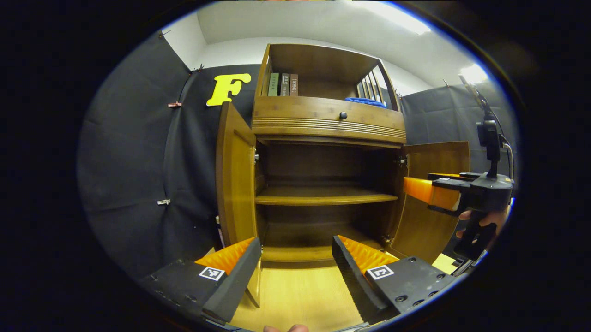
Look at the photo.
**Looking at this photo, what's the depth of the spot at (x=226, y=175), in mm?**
about 174 millimeters

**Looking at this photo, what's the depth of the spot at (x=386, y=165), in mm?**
about 571 millimeters

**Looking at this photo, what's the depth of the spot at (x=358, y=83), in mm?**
about 796 millimeters

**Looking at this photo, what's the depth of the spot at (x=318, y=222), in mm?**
about 860 millimeters

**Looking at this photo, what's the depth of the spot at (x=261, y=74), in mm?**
about 467 millimeters

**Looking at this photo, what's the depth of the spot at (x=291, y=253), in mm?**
about 552 millimeters

